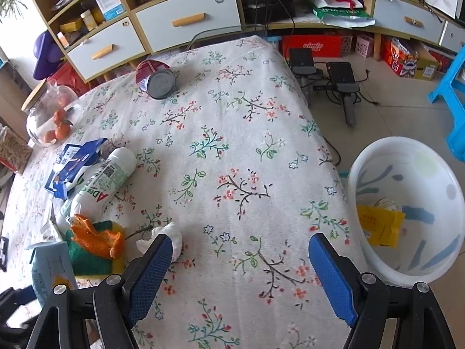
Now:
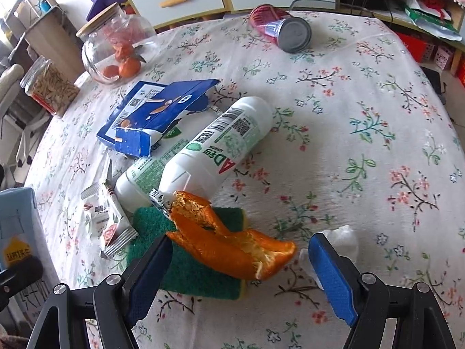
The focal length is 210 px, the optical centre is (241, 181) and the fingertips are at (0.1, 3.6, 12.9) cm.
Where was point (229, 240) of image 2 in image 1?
[97, 237]
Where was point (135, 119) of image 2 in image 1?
[62, 174]
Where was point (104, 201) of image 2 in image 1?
[53, 231]
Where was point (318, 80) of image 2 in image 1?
[175, 118]
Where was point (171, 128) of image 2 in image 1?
[79, 178]
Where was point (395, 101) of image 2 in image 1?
[237, 115]
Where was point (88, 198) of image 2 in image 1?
[45, 232]
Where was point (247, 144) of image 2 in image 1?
[114, 181]
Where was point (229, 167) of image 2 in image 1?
[104, 197]
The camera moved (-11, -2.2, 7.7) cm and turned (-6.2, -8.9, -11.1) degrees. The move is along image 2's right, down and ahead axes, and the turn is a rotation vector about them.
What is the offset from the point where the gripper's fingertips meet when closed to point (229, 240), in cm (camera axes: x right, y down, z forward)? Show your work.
Match in image 1: (97, 237)
Lens distortion: too large to triangulate
Depth ≈ 10.6 cm
Right of the camera = (x - centre x) * depth / focal length = (229 - 241) * 10.6 / 210 = -0.6 cm
Down from the camera = (y - centre y) * depth / focal length = (240 - 181) * 10.6 / 210 = 3.0 cm
From the fingertips = (right, down, depth) - fingertips = (-0.6, 3.0, 10.6) - (0.1, 3.6, 12.9) = (-0.7, -0.6, -2.3) cm
Is that point where the fingertips would close? maybe
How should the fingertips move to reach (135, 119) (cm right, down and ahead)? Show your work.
Match in image 1: (62, 174)
Lens distortion: too large to triangulate
Depth ≈ 16.7 cm
Right of the camera ≈ -9.6 cm
Down from the camera ≈ -5.7 cm
From the fingertips = (right, down, depth) - fingertips = (-9.6, -5.7, 16.7) - (0.1, 3.6, 12.9) = (-9.7, -9.3, 3.8) cm
Is that point where the fingertips would close? no
